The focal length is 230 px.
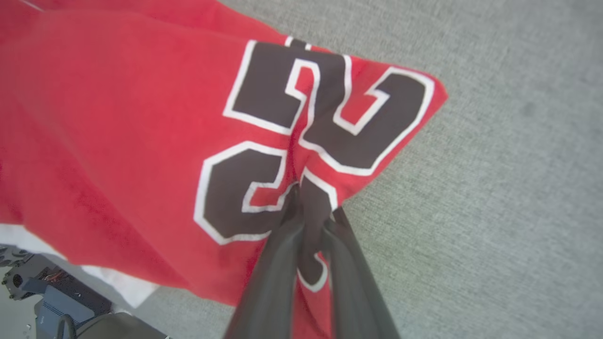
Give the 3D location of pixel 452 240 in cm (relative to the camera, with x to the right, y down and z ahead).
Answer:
(6.8, 3.3, 10.4)

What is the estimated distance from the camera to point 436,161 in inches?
4.04

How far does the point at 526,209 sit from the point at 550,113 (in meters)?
0.043

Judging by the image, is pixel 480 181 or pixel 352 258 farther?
pixel 480 181

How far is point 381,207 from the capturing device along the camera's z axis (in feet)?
0.351

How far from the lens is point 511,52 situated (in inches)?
3.83

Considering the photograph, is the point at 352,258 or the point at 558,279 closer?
the point at 352,258

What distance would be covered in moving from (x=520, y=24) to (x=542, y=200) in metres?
0.079

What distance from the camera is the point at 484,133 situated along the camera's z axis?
0.327ft

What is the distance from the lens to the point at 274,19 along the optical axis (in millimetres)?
106

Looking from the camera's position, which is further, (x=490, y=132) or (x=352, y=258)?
(x=490, y=132)

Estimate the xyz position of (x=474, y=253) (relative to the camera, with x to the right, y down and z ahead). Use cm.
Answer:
(7.9, 3.9, 10.3)

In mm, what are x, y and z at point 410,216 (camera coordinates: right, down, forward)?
(50, 22, 106)

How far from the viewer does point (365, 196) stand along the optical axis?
0.353ft

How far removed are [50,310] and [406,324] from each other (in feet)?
1.756

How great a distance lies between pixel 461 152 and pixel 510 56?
4.7 cm

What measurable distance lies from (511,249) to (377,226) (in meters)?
0.060

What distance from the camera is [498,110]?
9.9 cm

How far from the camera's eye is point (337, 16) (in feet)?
0.340

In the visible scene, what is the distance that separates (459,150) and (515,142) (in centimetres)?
2.4

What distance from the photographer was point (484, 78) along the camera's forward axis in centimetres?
9.9
